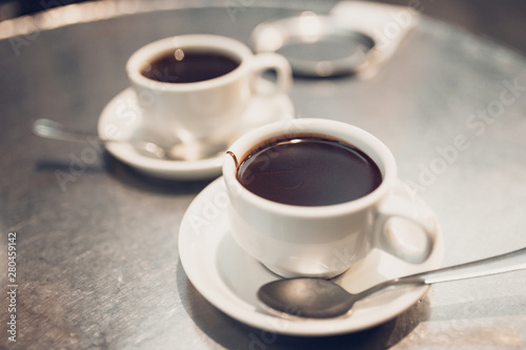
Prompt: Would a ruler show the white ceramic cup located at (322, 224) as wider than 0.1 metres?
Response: No.

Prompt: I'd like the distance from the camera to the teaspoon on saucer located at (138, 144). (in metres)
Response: 0.515 metres.

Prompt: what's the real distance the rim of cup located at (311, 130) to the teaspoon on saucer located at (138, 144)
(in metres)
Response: 0.146 metres.

